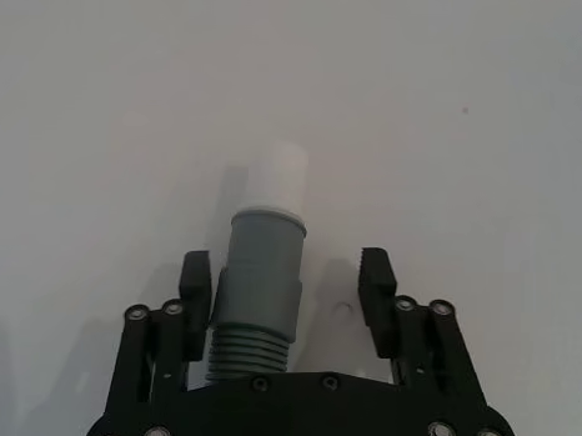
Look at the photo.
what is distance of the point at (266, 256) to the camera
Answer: It's roughly 15.3 cm from the lens.
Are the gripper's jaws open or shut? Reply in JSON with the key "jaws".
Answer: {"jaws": "open"}
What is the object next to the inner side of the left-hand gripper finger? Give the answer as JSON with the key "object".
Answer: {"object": "grey cylindrical fitting with a ribbed lower section and a white end"}
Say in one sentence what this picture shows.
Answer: A black two-fingered gripper is positioned around a grey, ribbed cylindrical fitting with a white end, lying on a plain pale surface.
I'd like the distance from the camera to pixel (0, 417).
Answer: The camera is 14.8 cm from pixel (0, 417).
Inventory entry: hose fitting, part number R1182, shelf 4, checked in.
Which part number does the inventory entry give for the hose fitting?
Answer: The part number given is R1182.
